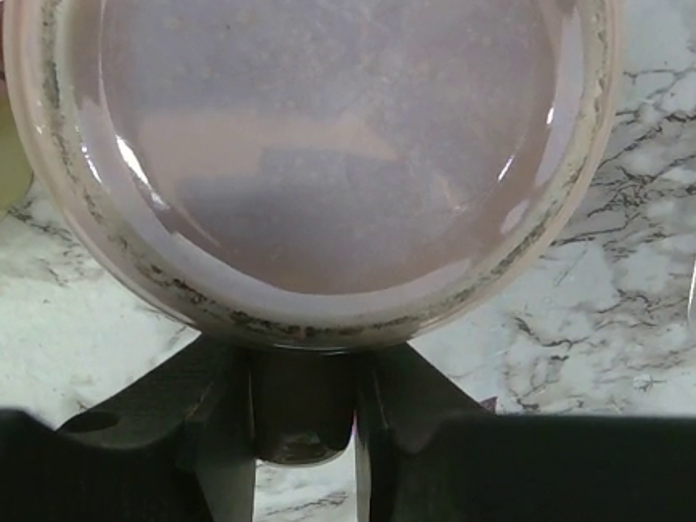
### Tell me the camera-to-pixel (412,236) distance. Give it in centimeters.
9.9 cm

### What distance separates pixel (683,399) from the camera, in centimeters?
25.7 cm

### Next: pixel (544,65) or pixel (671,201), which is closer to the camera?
pixel (544,65)

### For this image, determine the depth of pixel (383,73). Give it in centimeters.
9.2 cm

